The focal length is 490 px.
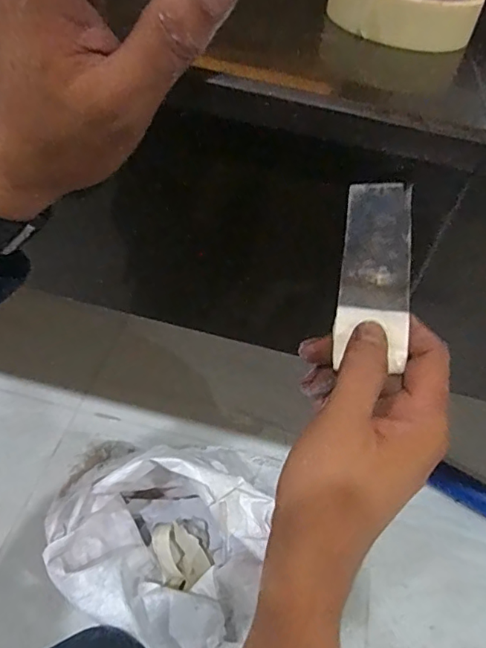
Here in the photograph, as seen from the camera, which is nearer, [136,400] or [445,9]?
[445,9]

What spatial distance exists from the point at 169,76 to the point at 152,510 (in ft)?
2.509

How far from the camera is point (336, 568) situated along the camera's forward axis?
0.223m

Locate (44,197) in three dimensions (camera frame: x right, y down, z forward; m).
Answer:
(-0.089, -0.057, 0.222)

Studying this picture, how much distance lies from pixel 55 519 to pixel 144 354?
49.6 centimetres

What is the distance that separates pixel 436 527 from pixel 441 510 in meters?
0.033

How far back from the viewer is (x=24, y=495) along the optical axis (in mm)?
875

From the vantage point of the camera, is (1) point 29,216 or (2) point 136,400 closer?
(1) point 29,216

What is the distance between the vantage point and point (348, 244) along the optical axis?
26.0 cm

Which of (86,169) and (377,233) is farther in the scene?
(377,233)

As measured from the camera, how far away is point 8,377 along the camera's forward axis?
3.379 feet

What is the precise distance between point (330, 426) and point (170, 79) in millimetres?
160

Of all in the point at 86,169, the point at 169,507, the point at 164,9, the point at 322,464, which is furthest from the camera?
the point at 169,507

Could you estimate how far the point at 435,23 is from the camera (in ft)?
0.883

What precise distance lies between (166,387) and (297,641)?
0.845 m

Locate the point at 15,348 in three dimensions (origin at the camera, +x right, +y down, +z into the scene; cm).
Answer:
(-47.5, 5.2, 104.2)

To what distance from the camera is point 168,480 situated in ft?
2.504

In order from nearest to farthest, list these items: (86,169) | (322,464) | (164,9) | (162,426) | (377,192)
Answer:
(164,9)
(86,169)
(322,464)
(377,192)
(162,426)

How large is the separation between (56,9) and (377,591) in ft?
3.012

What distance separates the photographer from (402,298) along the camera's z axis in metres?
0.253

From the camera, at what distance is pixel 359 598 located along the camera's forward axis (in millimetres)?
817

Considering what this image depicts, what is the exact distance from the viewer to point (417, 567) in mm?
863

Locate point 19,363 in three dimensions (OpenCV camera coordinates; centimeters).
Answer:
(-46.7, 8.3, 104.2)
